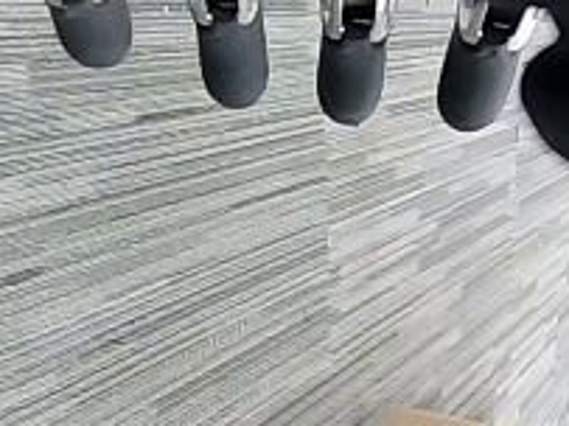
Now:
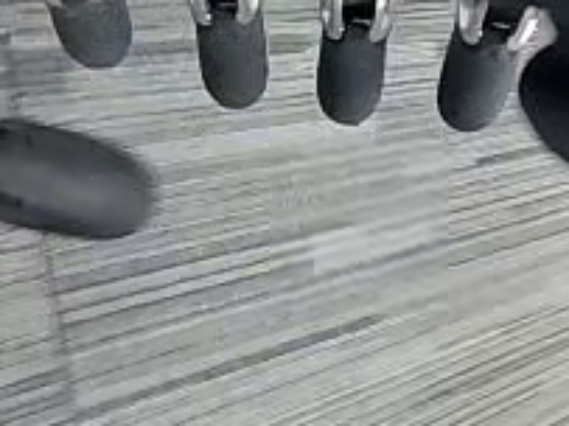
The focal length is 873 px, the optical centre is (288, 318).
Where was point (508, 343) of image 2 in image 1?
[174, 293]
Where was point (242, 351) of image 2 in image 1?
out of view
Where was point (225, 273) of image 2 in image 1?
out of view
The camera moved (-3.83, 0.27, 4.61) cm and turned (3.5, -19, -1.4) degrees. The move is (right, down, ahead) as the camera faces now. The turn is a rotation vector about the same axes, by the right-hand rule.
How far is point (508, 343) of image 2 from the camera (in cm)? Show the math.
Same point in image 1: (174, 293)
Lens distortion: small
Corrected for the turn = (174, 293) rotated by (-3.5, 19, 1.4) degrees = (467, 348)
Disparity in x = 467 - 508 = -41 px
Pixels from centre = 467 - 288 = 179 px
Depth = (focal length × move right - pixels from centre × move ahead) / disparity = (873 × (-3.83) - 179 × 4.61) / (-41) = (-3343.59 - 825.19) / (-41) = -4168.78 / (-41) = 101.7 cm
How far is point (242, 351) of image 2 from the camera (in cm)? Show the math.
Same point in image 1: out of view, so can't triangulate
Depth ≈ 78.4 cm
